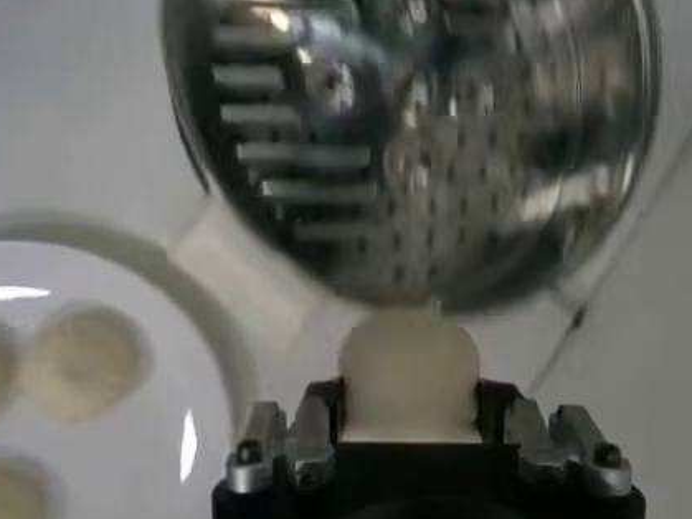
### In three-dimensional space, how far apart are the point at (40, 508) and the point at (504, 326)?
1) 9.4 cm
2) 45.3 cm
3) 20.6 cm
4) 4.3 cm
2)

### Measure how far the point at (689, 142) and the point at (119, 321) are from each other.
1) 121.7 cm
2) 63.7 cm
2)

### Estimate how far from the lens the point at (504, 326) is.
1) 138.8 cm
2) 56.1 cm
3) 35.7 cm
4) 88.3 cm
2)

